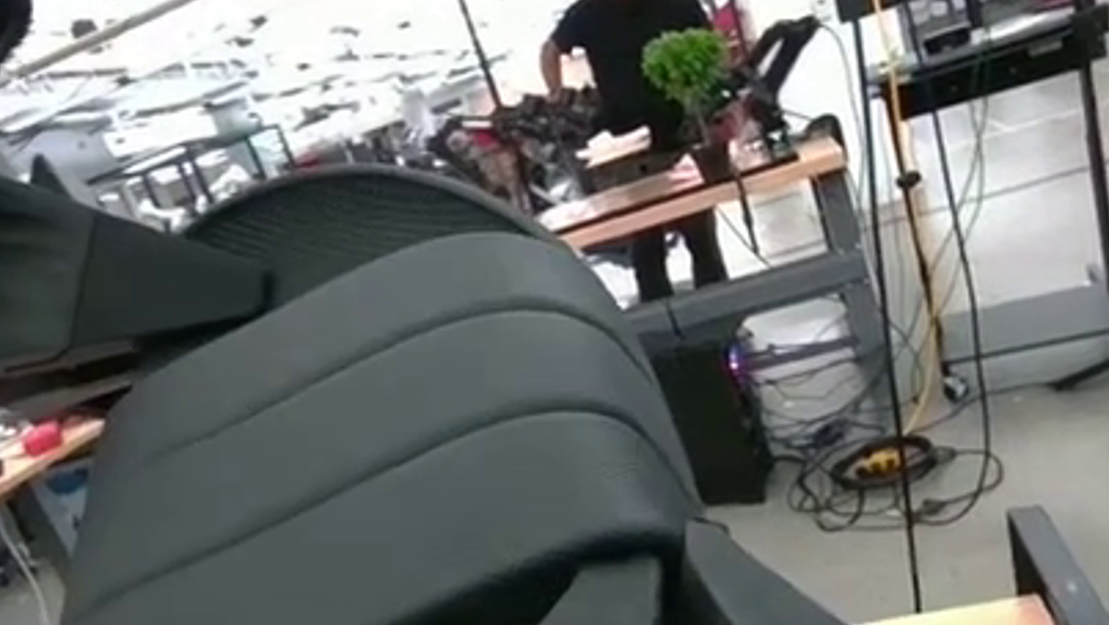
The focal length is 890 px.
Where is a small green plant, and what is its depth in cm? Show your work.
Location: (686, 56)
Opposite edges: (683, 31), (683, 111)
Apparent size = 111 - 31 = 80 px
Real size: about 20.8 cm
Depth = focal length * real size / apparent size = 890 * 20.8 / 80 = 231.4 cm
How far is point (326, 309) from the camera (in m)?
0.149
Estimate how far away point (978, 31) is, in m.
2.318
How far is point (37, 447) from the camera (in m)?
2.365
